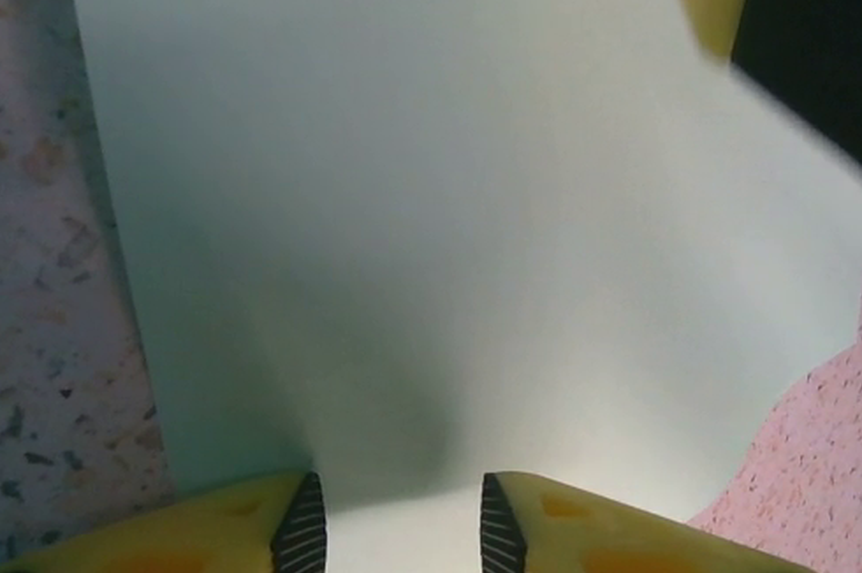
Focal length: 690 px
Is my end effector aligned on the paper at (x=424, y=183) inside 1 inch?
Nope.
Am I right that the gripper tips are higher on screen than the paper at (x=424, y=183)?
Nope.
